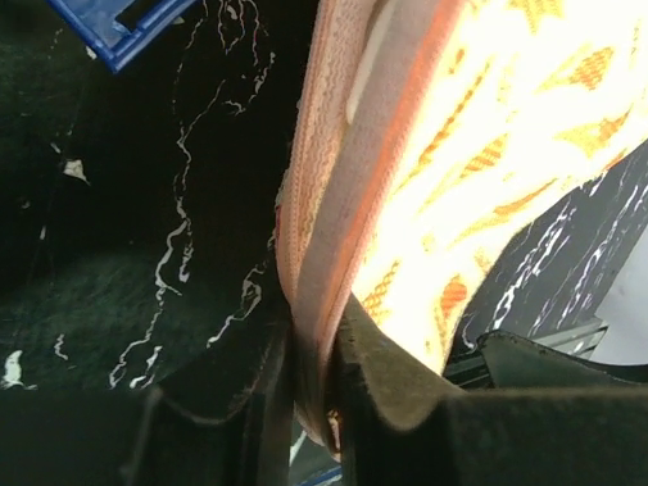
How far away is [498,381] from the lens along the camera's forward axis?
0.898 ft

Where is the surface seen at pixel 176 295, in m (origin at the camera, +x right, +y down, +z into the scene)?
(-0.046, 0.016, 0.173)

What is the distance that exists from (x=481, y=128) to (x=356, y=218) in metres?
0.080

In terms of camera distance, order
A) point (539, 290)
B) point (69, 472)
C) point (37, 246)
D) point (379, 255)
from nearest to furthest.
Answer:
point (69, 472) → point (37, 246) → point (379, 255) → point (539, 290)

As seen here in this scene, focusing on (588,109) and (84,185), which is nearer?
(84,185)

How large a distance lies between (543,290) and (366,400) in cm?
39.5

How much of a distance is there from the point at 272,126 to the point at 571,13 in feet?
0.306

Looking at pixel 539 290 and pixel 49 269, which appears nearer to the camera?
pixel 49 269

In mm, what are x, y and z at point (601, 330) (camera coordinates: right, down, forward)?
(330, 104, 660)

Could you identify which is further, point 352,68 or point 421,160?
point 421,160

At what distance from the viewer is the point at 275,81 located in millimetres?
158

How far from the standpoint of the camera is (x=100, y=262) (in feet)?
0.486

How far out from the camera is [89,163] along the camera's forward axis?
0.434 feet

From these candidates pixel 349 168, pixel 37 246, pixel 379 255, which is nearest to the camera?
pixel 349 168

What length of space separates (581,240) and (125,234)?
1.266ft

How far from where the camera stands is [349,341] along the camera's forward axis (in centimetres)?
10.3

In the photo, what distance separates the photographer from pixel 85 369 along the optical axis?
16.3 centimetres

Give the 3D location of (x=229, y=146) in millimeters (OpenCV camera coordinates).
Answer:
(-27, -28, 159)

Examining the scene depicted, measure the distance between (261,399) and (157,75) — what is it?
9.0 cm

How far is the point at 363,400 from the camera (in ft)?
0.250

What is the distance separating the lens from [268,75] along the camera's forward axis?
0.510 ft

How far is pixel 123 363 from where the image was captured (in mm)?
172

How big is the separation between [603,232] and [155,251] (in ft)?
1.380
